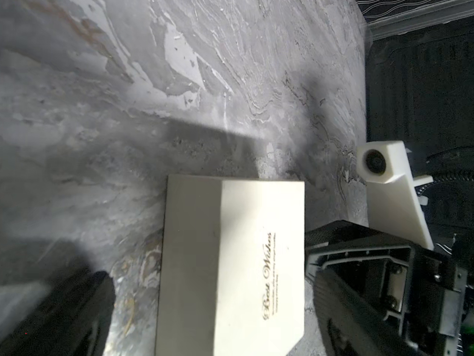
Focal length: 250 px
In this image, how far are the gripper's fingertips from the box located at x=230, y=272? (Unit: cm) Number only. 1.7
